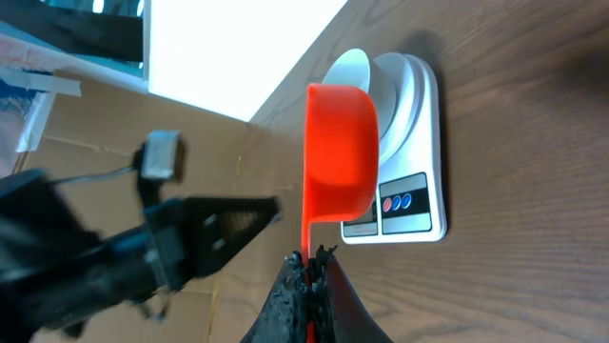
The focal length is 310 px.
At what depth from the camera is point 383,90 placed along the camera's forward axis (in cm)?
30.7

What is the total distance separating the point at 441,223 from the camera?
0.270 meters

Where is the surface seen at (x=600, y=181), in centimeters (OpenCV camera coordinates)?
(18.3, 0.7, 18.7)

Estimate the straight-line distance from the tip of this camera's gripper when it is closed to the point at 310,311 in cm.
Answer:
2.6

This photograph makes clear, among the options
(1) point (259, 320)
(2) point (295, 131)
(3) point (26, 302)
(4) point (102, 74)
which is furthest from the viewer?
(4) point (102, 74)

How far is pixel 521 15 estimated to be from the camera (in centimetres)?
25.9

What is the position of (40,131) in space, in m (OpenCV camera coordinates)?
(-0.746, -0.108, 0.873)

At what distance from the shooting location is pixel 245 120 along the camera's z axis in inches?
45.84

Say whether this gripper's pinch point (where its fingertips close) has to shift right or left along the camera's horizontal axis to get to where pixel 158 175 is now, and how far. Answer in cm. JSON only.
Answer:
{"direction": "left", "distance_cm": 11.9}

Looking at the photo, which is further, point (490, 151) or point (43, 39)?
point (43, 39)

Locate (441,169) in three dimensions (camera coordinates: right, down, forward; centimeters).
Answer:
(13.5, -0.1, 29.9)

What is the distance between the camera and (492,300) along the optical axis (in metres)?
0.227

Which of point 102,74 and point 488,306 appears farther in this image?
point 102,74

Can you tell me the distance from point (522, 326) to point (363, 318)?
21.2 centimetres

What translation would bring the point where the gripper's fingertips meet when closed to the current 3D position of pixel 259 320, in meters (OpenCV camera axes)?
(-0.009, -0.003, -0.029)

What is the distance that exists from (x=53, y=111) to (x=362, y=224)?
3.248 ft

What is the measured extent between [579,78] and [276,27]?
0.597 m

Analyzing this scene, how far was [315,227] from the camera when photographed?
19.71 inches

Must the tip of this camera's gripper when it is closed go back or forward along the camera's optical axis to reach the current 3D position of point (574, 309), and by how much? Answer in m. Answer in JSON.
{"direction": "forward", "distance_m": 0.090}

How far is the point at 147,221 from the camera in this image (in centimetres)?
22.8

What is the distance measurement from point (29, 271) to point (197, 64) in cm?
74.6

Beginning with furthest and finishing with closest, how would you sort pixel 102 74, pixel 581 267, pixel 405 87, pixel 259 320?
pixel 102 74
pixel 405 87
pixel 581 267
pixel 259 320

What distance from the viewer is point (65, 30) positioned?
0.860 meters

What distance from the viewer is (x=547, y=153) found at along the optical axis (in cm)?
21.6

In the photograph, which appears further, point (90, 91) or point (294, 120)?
point (90, 91)

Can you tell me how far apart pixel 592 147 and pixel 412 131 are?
141 millimetres

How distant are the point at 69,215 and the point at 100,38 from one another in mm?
869
